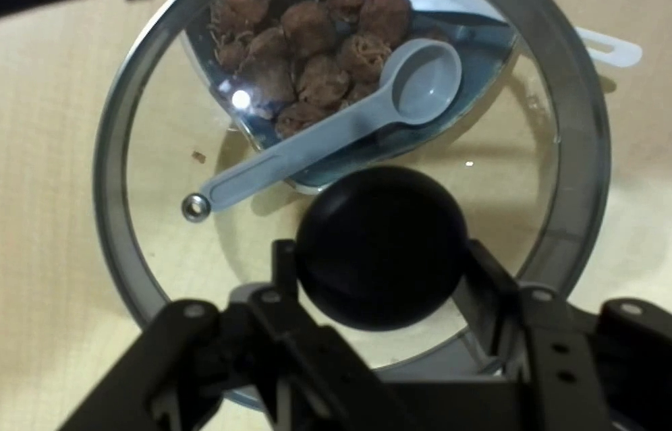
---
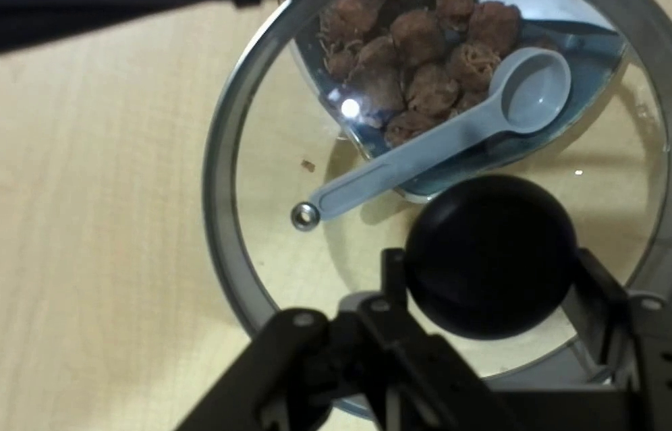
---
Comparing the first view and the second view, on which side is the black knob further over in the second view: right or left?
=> right
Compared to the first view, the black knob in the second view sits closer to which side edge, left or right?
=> right
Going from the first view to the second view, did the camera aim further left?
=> yes
